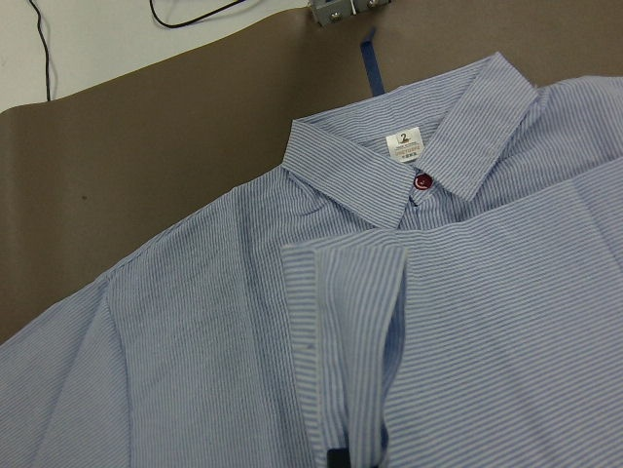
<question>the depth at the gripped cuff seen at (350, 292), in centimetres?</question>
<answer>Approx. 18.0cm.</answer>
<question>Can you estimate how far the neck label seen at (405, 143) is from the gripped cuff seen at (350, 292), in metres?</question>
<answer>Approx. 0.195m.</answer>
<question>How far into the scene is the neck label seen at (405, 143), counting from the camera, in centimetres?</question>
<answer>Approx. 34.3cm.</answer>
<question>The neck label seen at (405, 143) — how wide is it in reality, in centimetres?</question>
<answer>Approx. 2.7cm.</answer>
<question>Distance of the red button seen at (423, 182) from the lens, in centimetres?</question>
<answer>Approx. 32.8cm.</answer>
